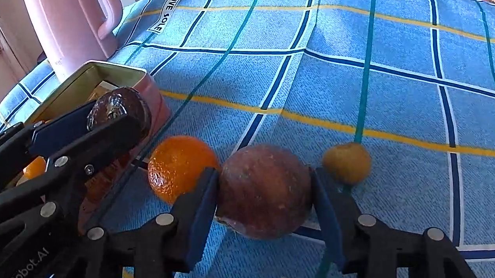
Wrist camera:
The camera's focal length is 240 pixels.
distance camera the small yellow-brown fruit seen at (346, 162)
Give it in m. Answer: It's 0.129 meters away.
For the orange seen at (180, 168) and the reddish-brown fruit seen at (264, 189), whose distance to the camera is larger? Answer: I'd go with the orange.
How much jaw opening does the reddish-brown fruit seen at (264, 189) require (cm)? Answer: Close to 4.1 centimeters.
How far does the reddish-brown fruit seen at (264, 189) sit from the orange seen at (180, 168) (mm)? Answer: Looks like 58 millimeters.
